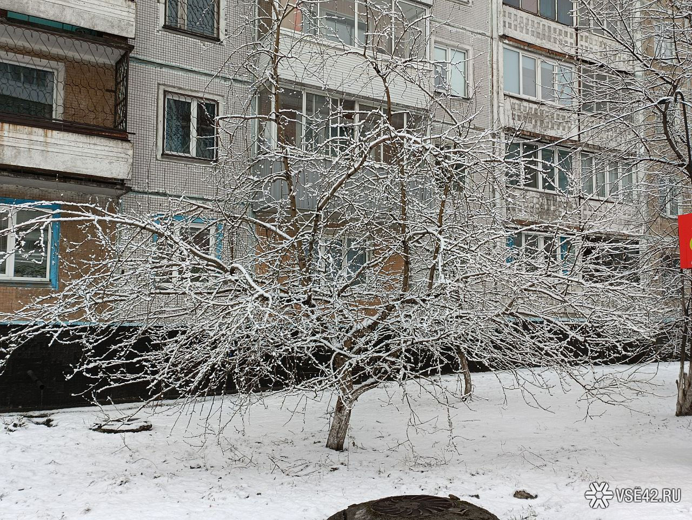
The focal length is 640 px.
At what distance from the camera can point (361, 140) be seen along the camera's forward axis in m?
7.35

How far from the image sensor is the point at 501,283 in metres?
7.44

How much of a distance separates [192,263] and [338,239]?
2121 millimetres

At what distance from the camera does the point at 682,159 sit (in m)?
9.47

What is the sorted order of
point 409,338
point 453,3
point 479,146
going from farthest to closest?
point 453,3 > point 479,146 > point 409,338

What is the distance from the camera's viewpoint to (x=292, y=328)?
6.54 m

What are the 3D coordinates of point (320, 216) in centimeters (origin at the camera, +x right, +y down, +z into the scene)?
(-29, -51, 743)

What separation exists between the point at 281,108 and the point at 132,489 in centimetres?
883

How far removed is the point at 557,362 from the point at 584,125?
5609 mm

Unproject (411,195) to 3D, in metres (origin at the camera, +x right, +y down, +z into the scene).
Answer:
(0.90, -0.89, 8.77)

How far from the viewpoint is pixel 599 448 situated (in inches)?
351

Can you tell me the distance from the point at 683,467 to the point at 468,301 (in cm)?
341

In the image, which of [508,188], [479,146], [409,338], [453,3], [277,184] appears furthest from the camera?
[453,3]

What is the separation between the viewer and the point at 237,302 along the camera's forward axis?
670 centimetres

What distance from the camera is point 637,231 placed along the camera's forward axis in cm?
1159

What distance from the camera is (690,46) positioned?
10062 millimetres

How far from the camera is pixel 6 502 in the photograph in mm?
6750

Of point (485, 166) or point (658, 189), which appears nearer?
point (485, 166)

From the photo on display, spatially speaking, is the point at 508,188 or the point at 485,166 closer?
the point at 485,166

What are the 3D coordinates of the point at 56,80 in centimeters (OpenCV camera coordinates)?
(-568, -351, 1247)

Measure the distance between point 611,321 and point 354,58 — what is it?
9.68 meters

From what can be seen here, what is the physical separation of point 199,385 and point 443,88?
231 inches
